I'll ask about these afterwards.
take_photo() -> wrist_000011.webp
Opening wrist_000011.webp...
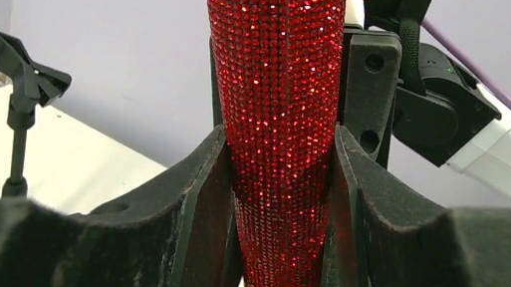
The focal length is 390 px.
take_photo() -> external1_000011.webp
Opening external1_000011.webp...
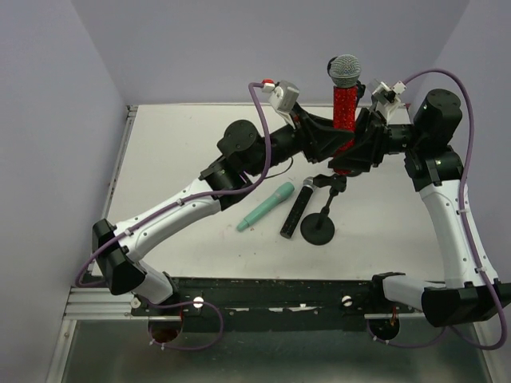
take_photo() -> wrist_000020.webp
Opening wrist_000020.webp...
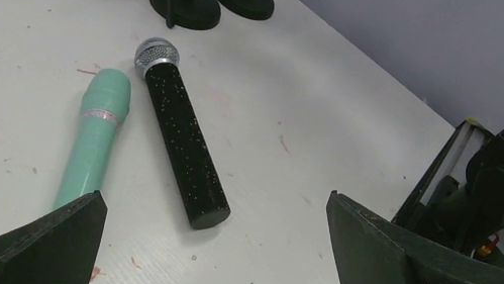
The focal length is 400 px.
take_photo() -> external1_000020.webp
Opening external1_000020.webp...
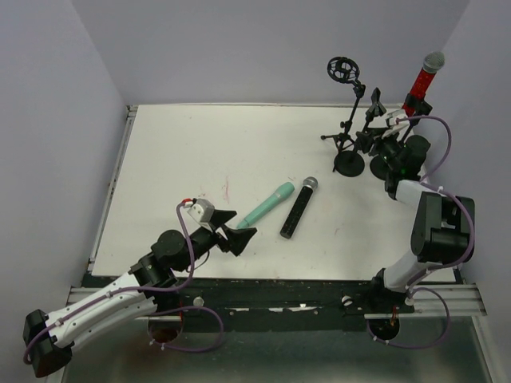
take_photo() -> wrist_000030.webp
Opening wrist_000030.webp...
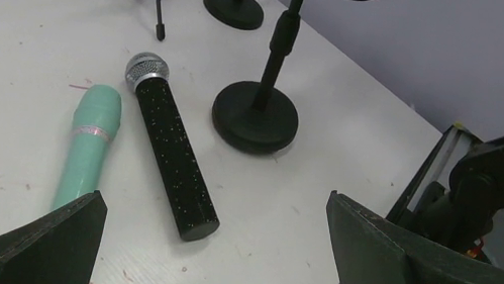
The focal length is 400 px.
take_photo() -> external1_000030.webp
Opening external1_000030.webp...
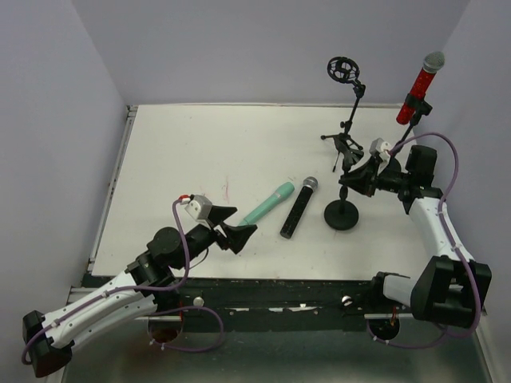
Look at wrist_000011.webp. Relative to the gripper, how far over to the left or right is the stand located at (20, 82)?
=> 258 mm left
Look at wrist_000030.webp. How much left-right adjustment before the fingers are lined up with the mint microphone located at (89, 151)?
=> 123 mm left
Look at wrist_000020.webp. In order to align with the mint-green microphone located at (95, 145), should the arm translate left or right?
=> left
